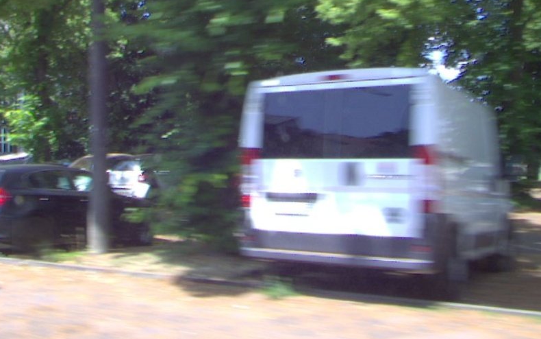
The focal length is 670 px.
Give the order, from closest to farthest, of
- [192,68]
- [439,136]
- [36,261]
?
1. [439,136]
2. [192,68]
3. [36,261]

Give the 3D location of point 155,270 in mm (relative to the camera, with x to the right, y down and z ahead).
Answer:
(-1424, 1178, 8186)

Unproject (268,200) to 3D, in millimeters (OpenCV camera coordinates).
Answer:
(-28, 310, 7041)

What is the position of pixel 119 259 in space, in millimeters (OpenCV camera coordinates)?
(-2321, 1313, 10194)

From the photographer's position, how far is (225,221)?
843cm

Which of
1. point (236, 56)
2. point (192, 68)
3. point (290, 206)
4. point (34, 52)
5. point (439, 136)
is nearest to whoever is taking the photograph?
point (439, 136)

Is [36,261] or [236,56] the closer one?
[236,56]

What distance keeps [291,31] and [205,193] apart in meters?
2.26

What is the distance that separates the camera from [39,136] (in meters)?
26.1

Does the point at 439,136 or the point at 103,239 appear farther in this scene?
the point at 103,239

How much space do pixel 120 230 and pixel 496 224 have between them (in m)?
6.44

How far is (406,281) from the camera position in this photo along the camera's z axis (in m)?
7.03

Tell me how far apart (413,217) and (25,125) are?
22.5 meters

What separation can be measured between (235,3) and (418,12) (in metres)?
11.2

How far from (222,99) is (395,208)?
3.22 metres

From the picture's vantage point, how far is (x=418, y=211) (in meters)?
6.26

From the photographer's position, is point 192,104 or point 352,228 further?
point 192,104

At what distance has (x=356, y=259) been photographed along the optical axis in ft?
21.0

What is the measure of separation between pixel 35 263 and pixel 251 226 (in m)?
3.55

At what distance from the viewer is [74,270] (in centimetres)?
849

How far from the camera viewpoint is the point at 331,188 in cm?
665

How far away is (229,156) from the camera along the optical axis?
28.0 feet

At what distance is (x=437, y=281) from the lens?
6.70 metres
